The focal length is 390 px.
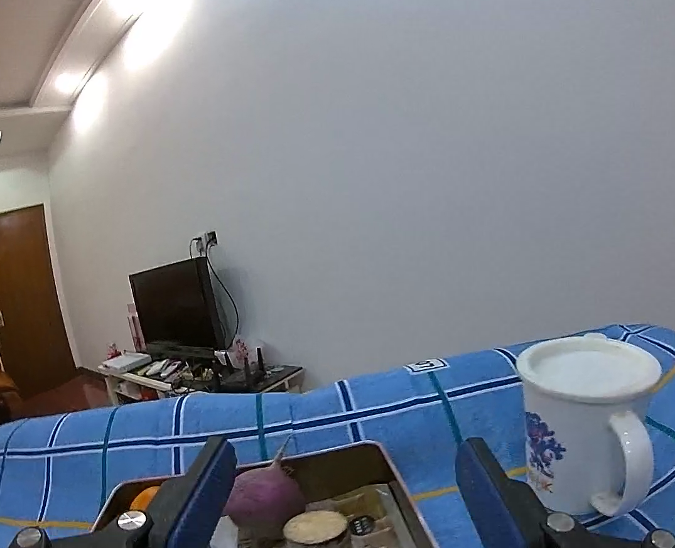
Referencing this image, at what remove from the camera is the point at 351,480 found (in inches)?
9.74

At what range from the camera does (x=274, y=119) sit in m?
1.514

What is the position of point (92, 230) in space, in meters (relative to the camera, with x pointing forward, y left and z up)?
(2.759, 2.033, 0.454)

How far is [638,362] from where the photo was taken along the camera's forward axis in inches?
7.31

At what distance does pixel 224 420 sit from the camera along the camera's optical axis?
0.983ft

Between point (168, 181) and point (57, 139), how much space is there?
2637mm

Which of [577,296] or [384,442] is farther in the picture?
[577,296]

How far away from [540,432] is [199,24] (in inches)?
90.86

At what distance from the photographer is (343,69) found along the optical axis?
1.303 m

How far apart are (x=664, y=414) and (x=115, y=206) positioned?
2963mm

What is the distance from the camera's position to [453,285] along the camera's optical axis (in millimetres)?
1195

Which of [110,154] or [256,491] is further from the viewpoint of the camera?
[110,154]

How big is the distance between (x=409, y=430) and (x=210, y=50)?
2.039 metres

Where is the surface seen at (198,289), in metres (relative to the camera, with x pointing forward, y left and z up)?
(1.717, 0.647, -0.055)

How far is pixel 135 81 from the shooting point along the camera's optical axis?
2.130 metres

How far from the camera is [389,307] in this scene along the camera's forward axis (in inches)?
52.64

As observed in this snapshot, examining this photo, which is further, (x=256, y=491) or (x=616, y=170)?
(x=616, y=170)

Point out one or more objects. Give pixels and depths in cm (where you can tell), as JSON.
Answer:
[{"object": "white lidded mug", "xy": [583, 420], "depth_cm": 16.7}, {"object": "purple turnip", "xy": [265, 496], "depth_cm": 19.9}, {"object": "pink metal tin", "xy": [421, 538]}]
